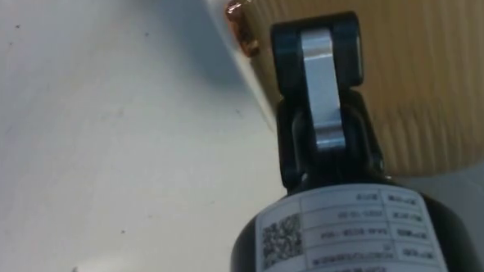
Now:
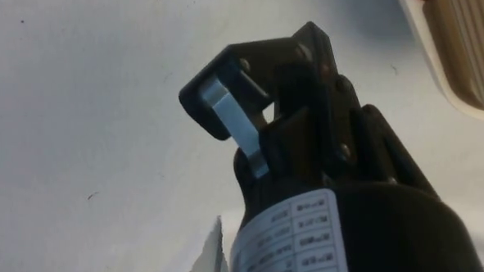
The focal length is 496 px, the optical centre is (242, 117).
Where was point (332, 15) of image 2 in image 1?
[176, 64]
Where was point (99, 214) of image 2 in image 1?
out of view
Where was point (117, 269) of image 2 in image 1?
out of view
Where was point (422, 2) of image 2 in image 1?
[249, 59]
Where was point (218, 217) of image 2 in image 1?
[74, 269]
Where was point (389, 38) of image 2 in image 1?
[230, 83]
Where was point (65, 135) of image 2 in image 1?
out of view
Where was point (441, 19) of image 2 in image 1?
[266, 72]
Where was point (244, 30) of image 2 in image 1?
[91, 79]
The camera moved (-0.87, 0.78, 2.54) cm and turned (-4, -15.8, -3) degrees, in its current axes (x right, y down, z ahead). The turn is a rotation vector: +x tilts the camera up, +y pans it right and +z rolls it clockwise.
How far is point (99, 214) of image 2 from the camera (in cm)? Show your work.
Match in image 1: out of view, so can't triangulate
Estimated depth ≈ 59.1 cm
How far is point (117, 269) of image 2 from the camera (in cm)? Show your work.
Match in image 1: out of view, so can't triangulate
Estimated depth ≈ 65.2 cm
